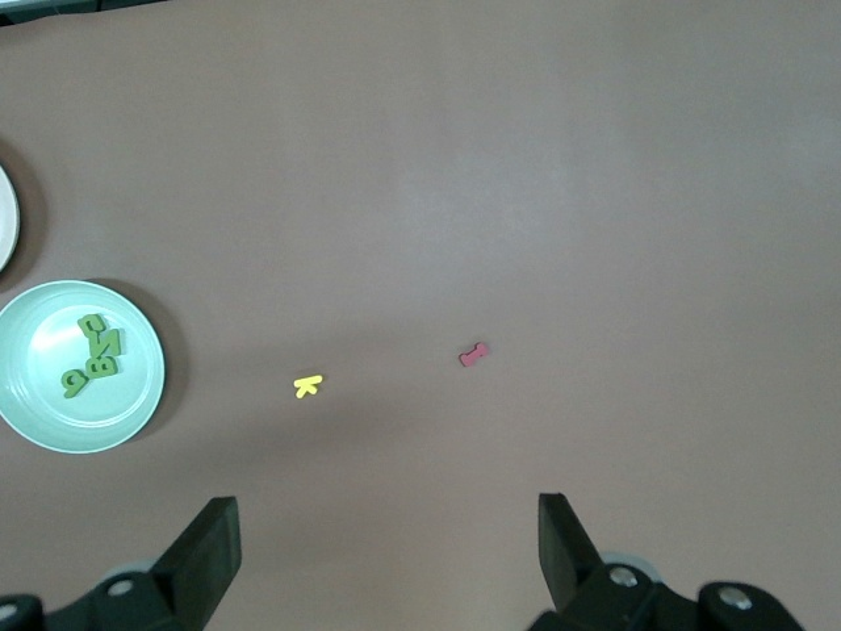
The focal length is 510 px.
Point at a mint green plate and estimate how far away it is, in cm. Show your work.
Position in the image: (45, 345)
Edge pixels: (82, 281), (82, 452)
Size in the image = 452 - 281 = 171 px
True size ≈ 19.6 cm
Distance = focal length × true size / size in the image = 510 × 19.6 / 171 = 58.5 cm
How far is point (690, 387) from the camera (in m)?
0.625
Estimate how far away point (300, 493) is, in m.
0.618
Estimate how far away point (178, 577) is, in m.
0.113
